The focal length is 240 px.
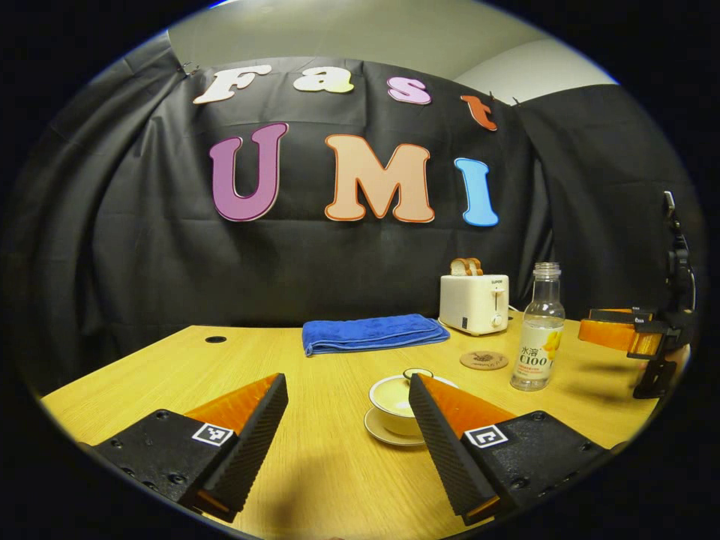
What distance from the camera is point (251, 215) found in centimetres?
57.0

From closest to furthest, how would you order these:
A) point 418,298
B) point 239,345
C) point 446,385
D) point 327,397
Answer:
point 446,385, point 327,397, point 239,345, point 418,298

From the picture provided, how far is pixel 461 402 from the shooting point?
9.9 centimetres

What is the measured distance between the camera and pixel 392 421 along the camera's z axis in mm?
164

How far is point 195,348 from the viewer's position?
0.393m

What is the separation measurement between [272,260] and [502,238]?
0.760 meters

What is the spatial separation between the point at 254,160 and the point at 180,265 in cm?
40.2

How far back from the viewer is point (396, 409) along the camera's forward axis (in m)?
0.173

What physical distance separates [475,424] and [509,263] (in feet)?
2.726

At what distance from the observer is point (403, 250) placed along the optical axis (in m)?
0.686

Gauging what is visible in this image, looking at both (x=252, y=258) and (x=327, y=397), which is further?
(x=252, y=258)

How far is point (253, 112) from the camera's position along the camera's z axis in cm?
57.1

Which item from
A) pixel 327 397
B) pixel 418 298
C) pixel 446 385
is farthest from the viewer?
pixel 418 298

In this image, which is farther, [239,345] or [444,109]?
[444,109]

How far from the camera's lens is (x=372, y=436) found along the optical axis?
183 mm

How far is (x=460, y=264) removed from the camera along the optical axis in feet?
2.072

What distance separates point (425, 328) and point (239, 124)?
0.870m

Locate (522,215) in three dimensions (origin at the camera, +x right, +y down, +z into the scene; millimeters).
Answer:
(634, -242, 759)

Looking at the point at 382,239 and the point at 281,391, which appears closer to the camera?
the point at 281,391

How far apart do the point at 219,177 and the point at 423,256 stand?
2.149 feet

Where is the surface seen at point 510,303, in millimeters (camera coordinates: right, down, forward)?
(550, 134, 746)

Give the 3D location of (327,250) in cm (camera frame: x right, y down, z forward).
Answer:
(-8.8, -6.1, 64.4)

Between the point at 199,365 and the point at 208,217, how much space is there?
45.9 centimetres
